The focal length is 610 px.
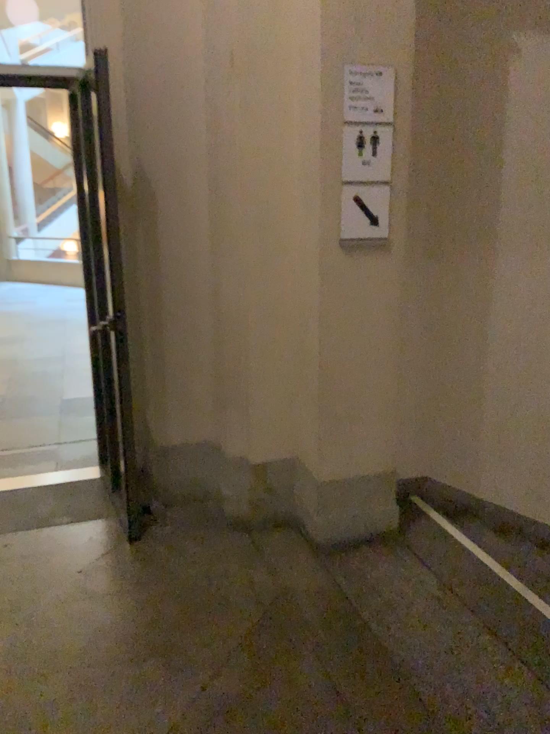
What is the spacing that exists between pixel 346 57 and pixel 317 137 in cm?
30

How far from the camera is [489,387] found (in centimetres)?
336

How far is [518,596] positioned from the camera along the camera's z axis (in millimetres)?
2463

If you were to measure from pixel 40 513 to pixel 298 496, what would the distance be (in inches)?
53.2

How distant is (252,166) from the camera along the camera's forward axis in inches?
103

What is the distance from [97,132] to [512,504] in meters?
2.94

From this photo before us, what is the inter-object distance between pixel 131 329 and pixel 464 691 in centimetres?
204

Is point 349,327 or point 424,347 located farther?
point 424,347

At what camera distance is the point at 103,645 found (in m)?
2.20

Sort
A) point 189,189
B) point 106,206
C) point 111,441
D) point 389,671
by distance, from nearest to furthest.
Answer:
point 389,671, point 106,206, point 189,189, point 111,441

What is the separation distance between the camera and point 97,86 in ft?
7.87

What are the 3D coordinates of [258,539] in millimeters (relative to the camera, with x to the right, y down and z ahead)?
(-86, 818, 2889)

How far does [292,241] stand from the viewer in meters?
2.70

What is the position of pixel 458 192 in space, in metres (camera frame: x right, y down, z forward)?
(0.89, -0.84, 3.01)

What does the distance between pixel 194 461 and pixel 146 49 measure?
196cm

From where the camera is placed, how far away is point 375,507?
2850mm

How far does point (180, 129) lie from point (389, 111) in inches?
38.2

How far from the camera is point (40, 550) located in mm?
2799

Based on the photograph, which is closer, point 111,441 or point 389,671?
point 389,671

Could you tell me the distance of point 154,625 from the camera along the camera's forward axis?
2.30 meters

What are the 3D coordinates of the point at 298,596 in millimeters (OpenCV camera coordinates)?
(87, 927, 2463)

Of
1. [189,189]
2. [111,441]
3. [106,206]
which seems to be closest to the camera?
[106,206]

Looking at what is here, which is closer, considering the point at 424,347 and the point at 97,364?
the point at 97,364
